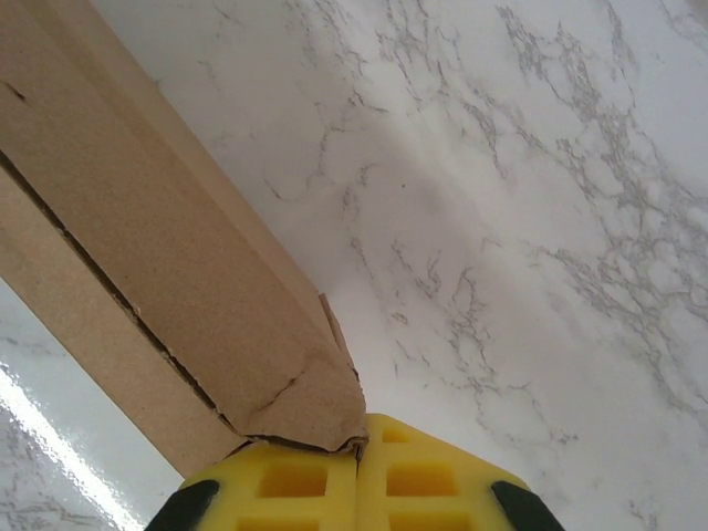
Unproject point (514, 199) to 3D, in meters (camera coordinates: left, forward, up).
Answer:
(-0.121, 0.326, 0.052)

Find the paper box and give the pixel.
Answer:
(167, 254)

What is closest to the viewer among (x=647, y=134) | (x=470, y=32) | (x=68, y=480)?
(x=68, y=480)

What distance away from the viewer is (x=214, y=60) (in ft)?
0.951

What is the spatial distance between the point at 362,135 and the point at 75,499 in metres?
0.283

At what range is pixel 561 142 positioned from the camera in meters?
0.342

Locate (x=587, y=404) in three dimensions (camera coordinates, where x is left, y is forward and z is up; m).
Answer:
(-0.173, 0.319, -0.100)

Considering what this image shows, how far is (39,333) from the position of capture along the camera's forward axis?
0.247 meters

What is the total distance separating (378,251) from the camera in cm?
29.8

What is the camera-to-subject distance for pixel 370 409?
0.932 feet

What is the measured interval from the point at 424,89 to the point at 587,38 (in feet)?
0.526

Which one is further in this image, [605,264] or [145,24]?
[605,264]

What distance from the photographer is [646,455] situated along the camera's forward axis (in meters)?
0.325

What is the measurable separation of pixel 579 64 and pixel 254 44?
260 millimetres

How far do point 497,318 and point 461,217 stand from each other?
77 millimetres

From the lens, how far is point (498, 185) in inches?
12.79

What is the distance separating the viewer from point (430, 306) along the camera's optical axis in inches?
11.88

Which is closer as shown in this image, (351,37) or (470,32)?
(351,37)
